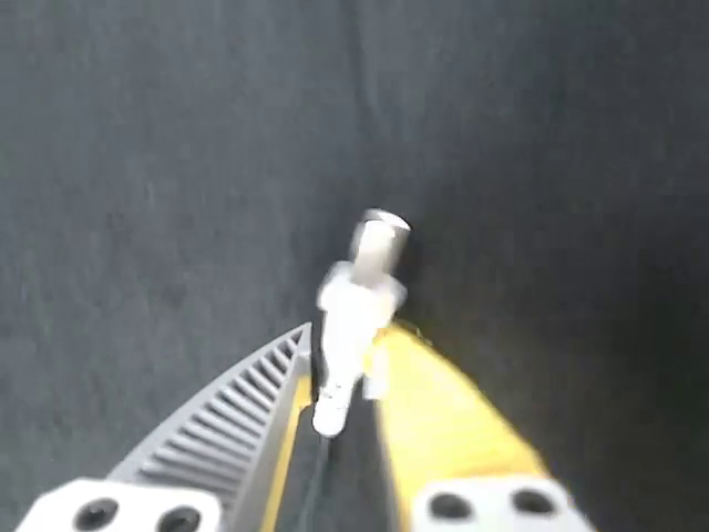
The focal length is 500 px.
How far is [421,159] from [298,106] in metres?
0.028

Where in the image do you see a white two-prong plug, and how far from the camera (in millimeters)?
(358, 298), 105 millimeters

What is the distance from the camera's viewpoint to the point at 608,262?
10.9cm

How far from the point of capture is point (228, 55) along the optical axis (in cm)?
10.3

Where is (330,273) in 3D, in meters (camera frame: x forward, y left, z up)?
(0.114, 0.003, -0.003)

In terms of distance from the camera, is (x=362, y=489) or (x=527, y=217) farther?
(x=362, y=489)

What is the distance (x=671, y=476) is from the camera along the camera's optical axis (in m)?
0.124

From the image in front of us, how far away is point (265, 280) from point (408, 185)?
0.039 metres

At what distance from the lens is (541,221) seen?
10.8cm

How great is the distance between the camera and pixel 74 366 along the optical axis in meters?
0.127

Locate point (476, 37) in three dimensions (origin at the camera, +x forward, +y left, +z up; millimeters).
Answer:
(98, -26, 43)

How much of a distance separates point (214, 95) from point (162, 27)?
16 millimetres

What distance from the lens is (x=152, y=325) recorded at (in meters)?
0.122

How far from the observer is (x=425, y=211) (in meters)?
0.109

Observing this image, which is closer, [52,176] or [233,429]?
[233,429]

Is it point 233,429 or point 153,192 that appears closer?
point 233,429

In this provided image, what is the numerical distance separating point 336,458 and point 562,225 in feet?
0.259

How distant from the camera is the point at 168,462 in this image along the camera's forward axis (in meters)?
0.084
